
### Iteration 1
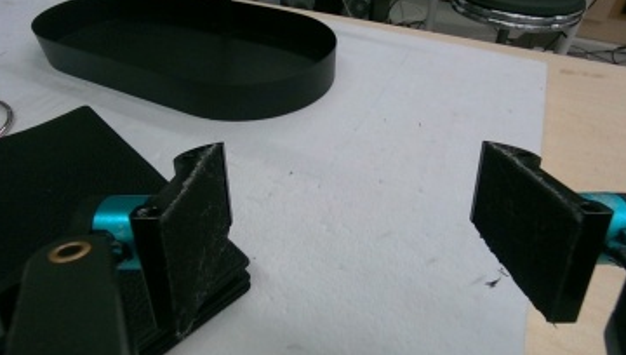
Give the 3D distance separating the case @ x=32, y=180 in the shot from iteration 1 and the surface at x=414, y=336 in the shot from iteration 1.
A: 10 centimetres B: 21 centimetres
B: 21 centimetres

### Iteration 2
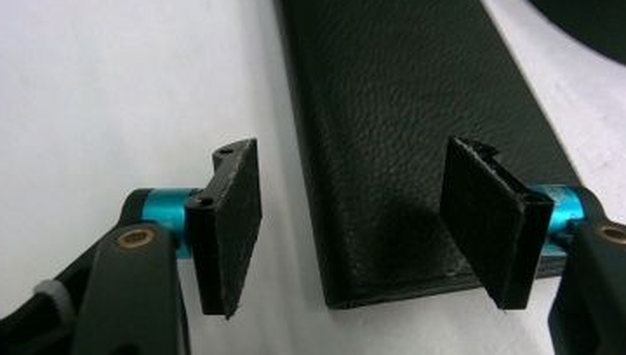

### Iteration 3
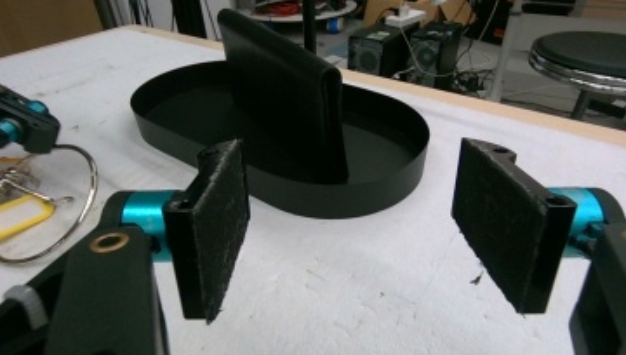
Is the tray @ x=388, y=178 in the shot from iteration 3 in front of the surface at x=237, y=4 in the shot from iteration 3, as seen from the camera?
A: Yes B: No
A: Yes
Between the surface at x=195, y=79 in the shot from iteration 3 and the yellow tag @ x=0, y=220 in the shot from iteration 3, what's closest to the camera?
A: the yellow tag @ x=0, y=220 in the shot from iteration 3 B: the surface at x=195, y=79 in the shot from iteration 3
A: the yellow tag @ x=0, y=220 in the shot from iteration 3
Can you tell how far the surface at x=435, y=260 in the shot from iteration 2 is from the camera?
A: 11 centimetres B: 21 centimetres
A: 11 centimetres
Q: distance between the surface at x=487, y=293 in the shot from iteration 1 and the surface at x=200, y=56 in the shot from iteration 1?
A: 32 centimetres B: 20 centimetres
A: 32 centimetres
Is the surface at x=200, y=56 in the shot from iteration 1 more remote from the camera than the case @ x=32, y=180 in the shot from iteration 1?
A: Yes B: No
A: Yes
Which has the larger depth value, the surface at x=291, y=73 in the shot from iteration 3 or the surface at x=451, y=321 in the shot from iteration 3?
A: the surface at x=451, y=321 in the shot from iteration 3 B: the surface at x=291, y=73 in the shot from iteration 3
B: the surface at x=291, y=73 in the shot from iteration 3
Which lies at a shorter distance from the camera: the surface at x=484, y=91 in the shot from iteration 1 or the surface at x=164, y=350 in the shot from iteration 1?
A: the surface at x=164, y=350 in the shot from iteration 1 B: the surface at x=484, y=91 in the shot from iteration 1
A: the surface at x=164, y=350 in the shot from iteration 1
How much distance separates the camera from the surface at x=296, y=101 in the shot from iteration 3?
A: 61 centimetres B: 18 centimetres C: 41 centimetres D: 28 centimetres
D: 28 centimetres
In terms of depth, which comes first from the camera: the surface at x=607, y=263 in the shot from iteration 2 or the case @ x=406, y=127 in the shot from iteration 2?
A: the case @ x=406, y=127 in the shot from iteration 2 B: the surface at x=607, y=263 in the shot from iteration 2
B: the surface at x=607, y=263 in the shot from iteration 2
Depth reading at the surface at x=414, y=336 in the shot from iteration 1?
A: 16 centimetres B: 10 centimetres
A: 16 centimetres
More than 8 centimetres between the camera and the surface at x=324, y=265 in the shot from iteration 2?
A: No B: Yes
B: Yes
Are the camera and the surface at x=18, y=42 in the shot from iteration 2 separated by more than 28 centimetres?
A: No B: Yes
A: No
